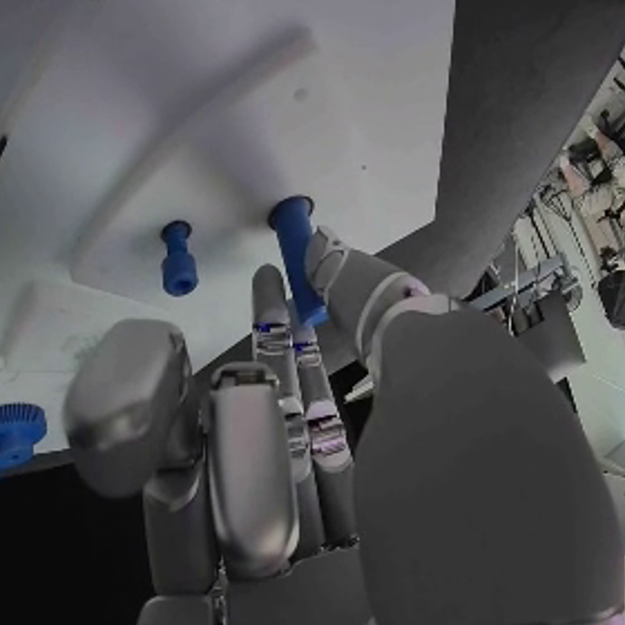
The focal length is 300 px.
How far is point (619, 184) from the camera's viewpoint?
5.099ft

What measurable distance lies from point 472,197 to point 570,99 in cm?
10.3

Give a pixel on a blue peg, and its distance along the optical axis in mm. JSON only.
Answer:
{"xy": [295, 257], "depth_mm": 129}

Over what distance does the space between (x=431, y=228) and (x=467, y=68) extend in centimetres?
14.6

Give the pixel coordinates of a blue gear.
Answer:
[7,434]

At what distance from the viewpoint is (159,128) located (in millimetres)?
85

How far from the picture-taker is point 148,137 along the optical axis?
3.36 inches

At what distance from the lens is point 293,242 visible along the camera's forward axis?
129 millimetres

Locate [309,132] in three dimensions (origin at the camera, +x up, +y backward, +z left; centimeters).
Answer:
(5.6, -11.2, 0.3)

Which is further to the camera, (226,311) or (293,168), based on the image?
(226,311)

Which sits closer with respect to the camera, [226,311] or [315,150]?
[315,150]

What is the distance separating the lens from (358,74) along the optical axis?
0.325 feet

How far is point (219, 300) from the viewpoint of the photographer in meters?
0.186

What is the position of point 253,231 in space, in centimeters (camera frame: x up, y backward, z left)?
(3.1, -14.3, 2.9)

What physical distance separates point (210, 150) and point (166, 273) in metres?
0.039

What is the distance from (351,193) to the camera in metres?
0.156

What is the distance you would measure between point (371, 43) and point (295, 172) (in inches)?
2.03

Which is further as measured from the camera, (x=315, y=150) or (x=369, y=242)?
(x=369, y=242)

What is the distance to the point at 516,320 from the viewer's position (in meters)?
1.237
